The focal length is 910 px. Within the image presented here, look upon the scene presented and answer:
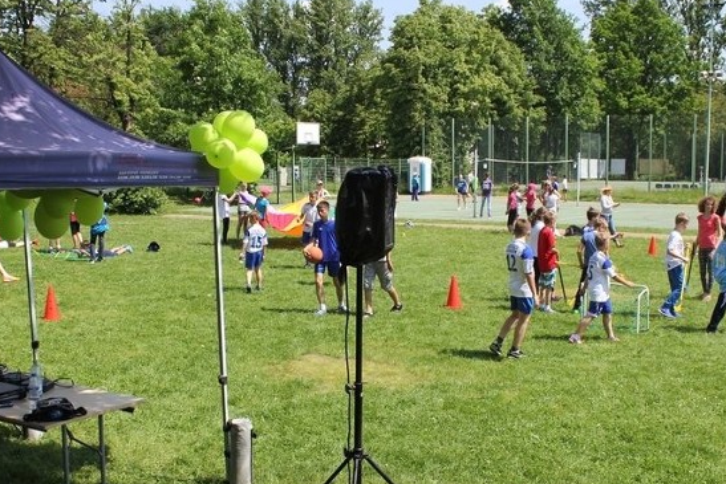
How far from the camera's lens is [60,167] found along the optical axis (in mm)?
5380

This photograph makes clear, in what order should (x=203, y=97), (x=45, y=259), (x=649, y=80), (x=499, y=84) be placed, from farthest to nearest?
(x=649, y=80)
(x=499, y=84)
(x=203, y=97)
(x=45, y=259)

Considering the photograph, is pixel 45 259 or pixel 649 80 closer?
pixel 45 259

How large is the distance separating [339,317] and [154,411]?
5.24 m

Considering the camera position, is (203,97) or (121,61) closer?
(121,61)

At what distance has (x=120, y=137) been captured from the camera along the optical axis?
6434 millimetres

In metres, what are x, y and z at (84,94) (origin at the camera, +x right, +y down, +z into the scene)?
(-12.40, -6.54, 40.73)

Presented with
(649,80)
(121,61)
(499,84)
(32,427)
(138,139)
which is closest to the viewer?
(32,427)

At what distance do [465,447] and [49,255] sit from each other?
50.4 ft

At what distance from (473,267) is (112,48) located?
2562 centimetres

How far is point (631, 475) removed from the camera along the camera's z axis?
674 cm

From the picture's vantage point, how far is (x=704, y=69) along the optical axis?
3003 inches

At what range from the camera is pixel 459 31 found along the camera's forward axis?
197ft

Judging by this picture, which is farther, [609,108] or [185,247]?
[609,108]

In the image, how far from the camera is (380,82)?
60669 millimetres

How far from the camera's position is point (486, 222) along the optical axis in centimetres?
3205

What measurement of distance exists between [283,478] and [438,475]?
116 cm

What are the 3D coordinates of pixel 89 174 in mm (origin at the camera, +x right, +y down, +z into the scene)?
(-1656, -409, 5526)

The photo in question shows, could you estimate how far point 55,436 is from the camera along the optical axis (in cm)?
784

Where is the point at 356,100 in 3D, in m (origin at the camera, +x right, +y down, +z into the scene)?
(-0.49, -10.52, 67.72)

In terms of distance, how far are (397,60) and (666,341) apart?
161ft

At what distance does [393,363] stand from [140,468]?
410cm

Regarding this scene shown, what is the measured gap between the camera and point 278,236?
74.7 feet
